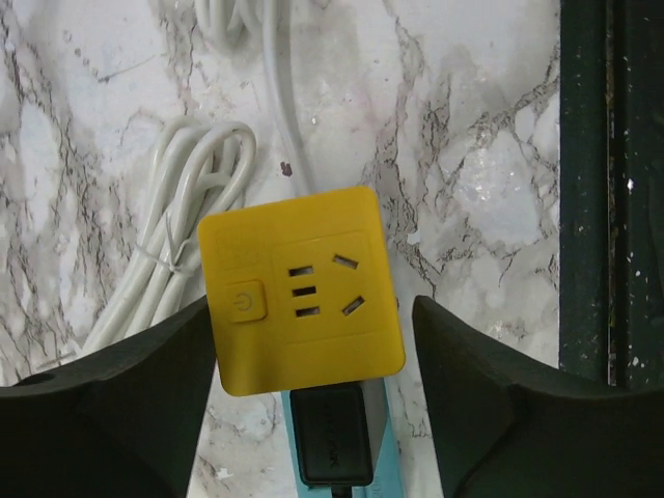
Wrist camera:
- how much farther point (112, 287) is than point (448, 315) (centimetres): 11.2
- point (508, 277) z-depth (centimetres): 20.7
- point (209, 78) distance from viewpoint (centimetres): 22.6
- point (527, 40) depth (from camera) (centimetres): 20.6
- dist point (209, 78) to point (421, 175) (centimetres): 13.0
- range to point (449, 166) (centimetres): 21.1
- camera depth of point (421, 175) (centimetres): 21.2
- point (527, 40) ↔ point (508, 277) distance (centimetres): 12.2
